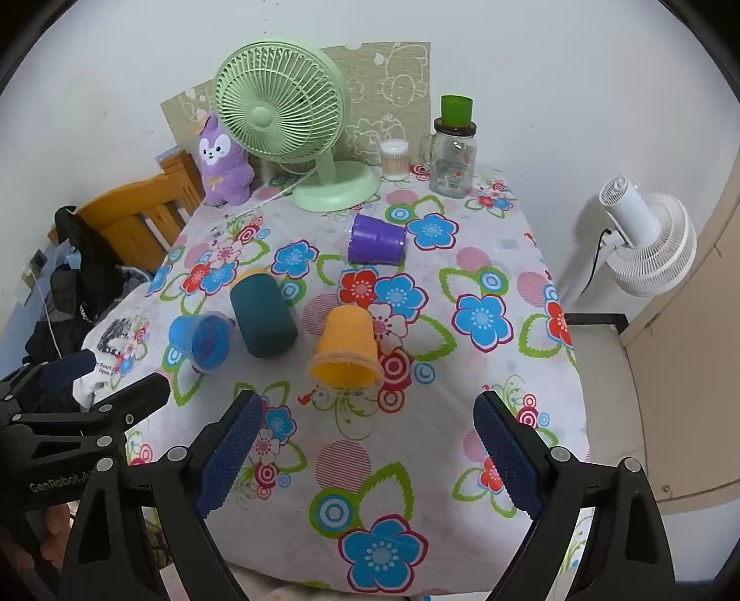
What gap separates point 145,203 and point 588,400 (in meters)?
1.752

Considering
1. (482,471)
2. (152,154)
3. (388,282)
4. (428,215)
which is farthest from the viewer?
(152,154)

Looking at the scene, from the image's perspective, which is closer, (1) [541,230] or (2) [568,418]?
(2) [568,418]

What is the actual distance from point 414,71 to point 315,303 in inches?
18.58

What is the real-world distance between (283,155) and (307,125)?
8.2 cm

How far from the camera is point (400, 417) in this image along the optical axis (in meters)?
0.282

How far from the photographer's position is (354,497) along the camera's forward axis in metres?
0.235

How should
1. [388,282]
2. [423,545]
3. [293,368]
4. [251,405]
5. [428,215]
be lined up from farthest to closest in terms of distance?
[428,215] > [388,282] > [293,368] > [423,545] > [251,405]

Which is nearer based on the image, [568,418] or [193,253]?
[568,418]

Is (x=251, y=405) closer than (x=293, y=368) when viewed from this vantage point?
Yes

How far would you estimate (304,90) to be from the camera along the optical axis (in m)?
0.279

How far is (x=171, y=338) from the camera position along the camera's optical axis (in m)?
0.314

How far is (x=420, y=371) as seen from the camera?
0.310 m

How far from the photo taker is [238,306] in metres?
0.335

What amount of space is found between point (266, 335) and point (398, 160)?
407 millimetres

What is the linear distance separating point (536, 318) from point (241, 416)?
0.361m

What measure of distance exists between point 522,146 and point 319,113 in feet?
1.522

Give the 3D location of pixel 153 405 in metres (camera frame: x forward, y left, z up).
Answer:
(0.108, 0.110, -0.052)

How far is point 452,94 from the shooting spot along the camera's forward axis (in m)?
0.445

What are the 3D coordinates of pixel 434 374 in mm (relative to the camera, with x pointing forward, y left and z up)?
(306, -72, -82)

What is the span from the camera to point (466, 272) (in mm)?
388

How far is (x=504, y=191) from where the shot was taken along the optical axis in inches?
19.83

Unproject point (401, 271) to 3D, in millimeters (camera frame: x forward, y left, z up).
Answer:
(399, -44, 41)
